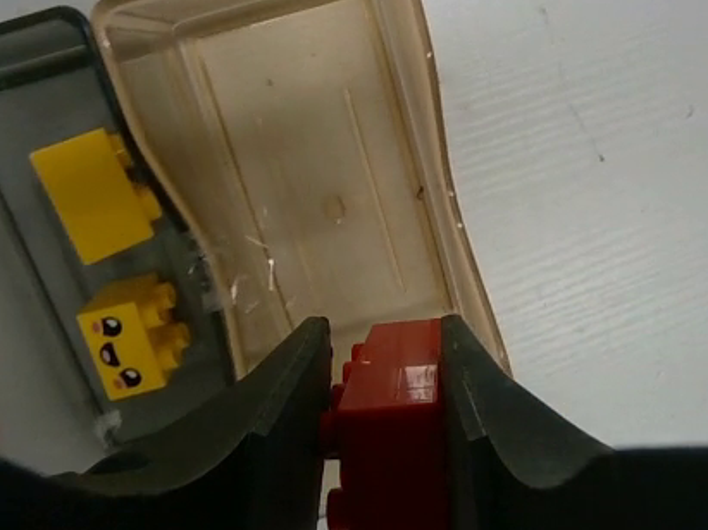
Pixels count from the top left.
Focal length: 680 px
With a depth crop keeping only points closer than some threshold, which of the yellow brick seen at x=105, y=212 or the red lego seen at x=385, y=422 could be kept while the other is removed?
The red lego.
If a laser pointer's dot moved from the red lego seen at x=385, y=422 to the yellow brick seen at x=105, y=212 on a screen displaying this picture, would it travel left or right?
Left.
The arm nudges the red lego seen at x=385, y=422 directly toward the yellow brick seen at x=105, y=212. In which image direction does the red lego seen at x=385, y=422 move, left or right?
Left.
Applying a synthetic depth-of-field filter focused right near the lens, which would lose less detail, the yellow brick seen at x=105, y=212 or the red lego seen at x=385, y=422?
The red lego.
